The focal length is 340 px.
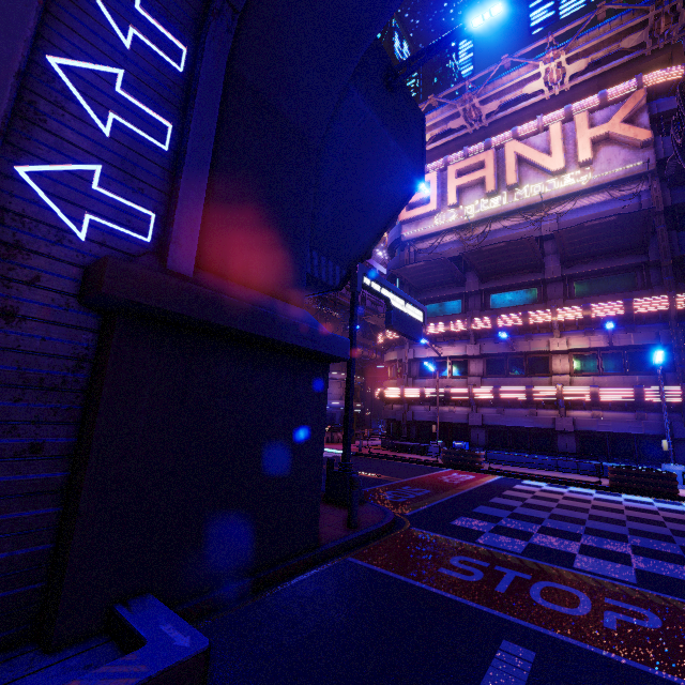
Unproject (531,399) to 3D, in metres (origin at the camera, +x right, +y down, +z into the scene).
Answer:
(11.30, 3.42, 20.48)

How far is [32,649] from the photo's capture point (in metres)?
3.30

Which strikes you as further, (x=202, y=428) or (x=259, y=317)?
(x=259, y=317)

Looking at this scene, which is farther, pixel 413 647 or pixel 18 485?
pixel 413 647

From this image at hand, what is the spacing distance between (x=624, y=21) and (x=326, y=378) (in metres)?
26.7

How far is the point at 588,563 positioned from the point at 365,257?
34.6ft

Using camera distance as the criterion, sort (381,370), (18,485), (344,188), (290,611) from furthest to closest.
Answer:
(381,370)
(344,188)
(290,611)
(18,485)

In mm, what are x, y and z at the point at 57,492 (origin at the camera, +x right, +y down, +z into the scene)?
(-3058, 1612, 3672)

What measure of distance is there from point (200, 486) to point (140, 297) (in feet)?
8.41

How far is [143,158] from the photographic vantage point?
4.70 metres

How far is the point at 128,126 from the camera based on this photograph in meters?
4.58

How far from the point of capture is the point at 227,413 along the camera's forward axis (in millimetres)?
4984

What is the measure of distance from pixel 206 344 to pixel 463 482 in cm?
1405

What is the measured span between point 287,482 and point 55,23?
6813 millimetres

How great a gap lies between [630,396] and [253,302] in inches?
812

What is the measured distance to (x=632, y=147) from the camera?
64.4ft

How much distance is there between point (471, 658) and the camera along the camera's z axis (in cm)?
383

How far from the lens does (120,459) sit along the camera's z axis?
386cm

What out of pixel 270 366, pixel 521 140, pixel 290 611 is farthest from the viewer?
pixel 521 140

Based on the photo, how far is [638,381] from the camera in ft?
59.8

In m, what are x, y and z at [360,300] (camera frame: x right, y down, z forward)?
(1.97, -4.71, 38.16)

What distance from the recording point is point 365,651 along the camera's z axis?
12.6 feet
